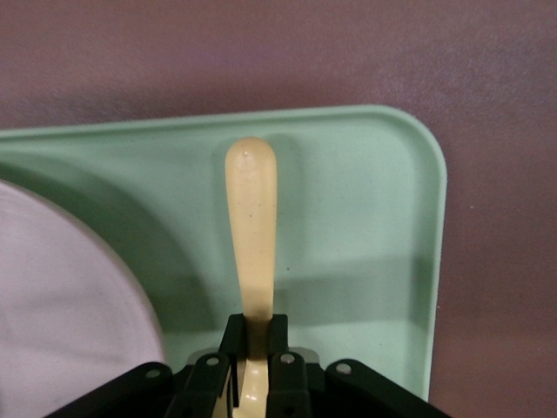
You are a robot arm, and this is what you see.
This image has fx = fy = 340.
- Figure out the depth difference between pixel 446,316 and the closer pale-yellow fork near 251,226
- About 4.8 centimetres.
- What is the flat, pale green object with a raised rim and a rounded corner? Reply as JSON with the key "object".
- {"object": "tray"}
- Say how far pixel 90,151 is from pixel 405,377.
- About 20.4 centimetres.
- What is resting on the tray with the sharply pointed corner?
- The tray's visible corner is rounded, not pointed.
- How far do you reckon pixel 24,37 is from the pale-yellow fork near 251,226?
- About 13.5 centimetres.
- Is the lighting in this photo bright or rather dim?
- The lighting is rather dim, with soft shadows.
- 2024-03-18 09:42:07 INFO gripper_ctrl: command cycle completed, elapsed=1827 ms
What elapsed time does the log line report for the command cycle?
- The log line reports an elapsed time of 1827 ms.
